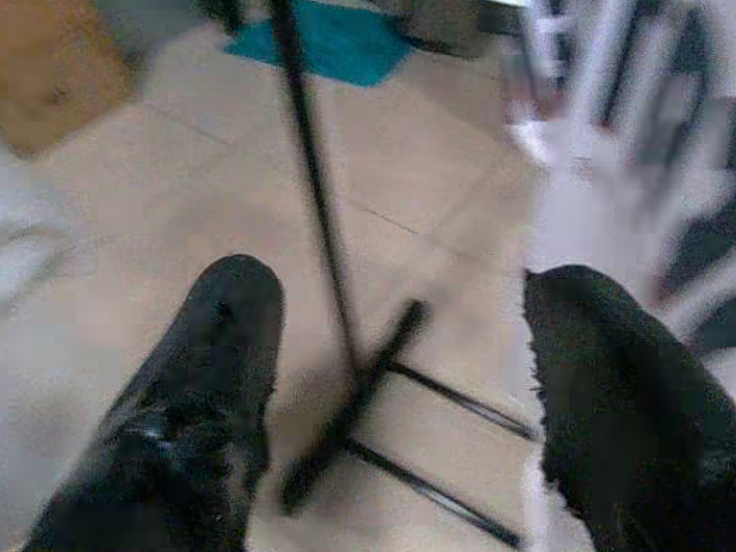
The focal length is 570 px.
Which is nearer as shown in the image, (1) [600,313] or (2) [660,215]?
(1) [600,313]

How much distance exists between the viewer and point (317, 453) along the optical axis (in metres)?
0.822

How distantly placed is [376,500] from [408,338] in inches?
10.02

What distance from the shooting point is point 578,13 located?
1.163 feet

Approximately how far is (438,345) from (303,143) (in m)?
0.522

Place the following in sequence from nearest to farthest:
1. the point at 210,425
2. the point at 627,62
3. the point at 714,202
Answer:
the point at 210,425 → the point at 714,202 → the point at 627,62

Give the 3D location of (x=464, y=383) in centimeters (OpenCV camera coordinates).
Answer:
(15.3, 17.0, 90.1)

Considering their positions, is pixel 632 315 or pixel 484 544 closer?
pixel 632 315

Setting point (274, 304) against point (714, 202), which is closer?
point (274, 304)

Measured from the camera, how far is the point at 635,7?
0.290 metres

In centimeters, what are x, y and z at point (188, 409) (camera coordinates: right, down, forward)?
(-2.1, 1.5, 6.5)

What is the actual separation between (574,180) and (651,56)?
109 mm

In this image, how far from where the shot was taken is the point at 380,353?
908 millimetres

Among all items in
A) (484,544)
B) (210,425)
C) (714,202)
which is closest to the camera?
(210,425)

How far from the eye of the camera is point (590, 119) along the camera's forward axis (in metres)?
0.347

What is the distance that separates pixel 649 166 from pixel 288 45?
0.964ft

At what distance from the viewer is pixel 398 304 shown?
1.012m

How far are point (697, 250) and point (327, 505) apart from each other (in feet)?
2.339

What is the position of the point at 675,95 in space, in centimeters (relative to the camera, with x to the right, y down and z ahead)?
(14.4, -8.4, 25.9)

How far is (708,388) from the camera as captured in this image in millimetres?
67

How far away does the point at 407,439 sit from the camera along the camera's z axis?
86.2 centimetres

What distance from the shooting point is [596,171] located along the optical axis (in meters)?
0.348

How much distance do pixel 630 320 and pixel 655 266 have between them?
0.224 meters
